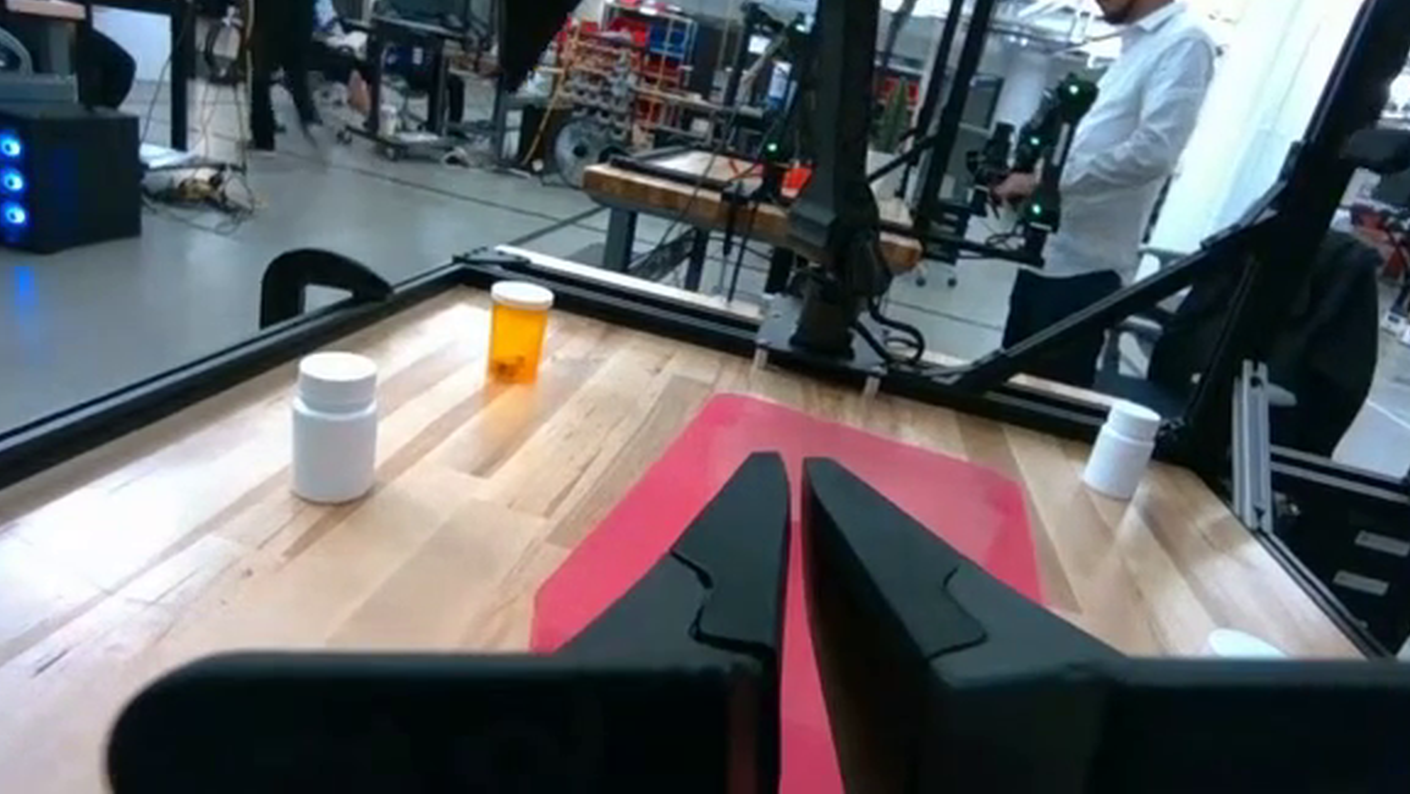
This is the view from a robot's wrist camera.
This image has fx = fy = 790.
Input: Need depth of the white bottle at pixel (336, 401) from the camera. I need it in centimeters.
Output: 39.2 cm
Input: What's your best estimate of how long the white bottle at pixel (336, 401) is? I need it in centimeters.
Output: 7.8 cm
